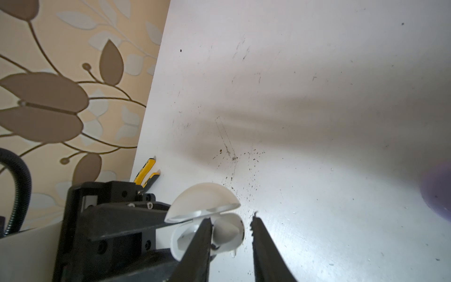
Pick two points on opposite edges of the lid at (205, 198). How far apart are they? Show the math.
True span: about 4.1 cm
Opposite edges: (169, 208), (231, 192)
Span in pixels = sqrt((231 - 169)^2 + (208 - 192)^2) = 64 px
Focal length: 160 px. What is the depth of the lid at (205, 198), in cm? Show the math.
Distance from the camera = focal length * true span / span in pixels = 160 * 4.1 / 64 = 10.2 cm
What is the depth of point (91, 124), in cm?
43.3
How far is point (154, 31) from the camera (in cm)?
51.7
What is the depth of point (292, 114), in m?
0.223
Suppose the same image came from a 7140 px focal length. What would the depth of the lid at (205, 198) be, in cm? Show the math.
Distance from the camera = focal length * true span / span in pixels = 7140 * 4.1 / 64 = 457.4 cm
